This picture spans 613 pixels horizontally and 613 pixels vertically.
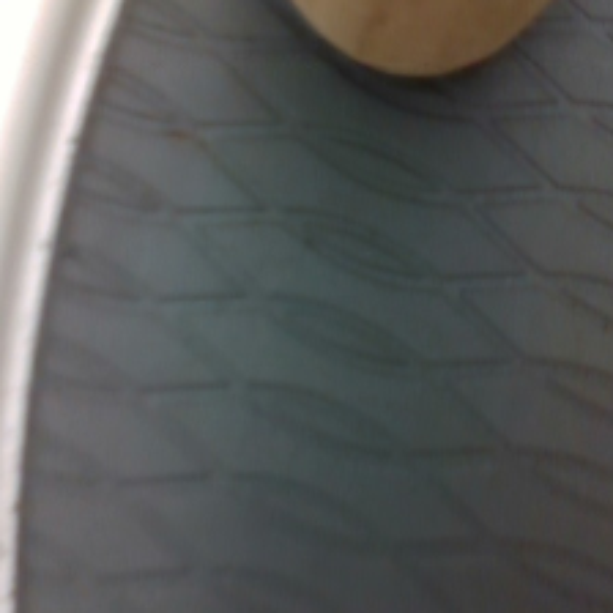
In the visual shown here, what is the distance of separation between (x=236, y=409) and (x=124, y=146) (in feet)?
0.113

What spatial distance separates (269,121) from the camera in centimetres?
11.4

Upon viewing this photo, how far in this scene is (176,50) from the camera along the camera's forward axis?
0.113 meters

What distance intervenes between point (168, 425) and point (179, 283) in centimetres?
1.6

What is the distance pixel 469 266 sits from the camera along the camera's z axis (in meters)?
0.114

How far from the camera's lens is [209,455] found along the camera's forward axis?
110 millimetres

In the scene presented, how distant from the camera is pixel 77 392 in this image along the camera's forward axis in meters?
0.109

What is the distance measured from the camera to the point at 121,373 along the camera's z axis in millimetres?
109

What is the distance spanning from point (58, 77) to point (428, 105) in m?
0.060

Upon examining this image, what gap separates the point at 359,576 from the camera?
11.0 cm

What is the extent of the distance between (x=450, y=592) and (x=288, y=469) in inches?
1.16

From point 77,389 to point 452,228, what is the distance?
64mm

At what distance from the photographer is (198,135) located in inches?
4.43

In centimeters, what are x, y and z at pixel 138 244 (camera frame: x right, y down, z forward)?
(-2.9, -0.7, 11.1)

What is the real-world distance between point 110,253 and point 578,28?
0.083m

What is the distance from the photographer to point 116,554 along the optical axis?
10.8 cm

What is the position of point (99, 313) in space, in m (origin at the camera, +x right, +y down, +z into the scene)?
(-0.035, 0.001, 0.110)

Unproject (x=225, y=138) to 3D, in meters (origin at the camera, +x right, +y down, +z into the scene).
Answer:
(-0.015, -0.019, 0.113)
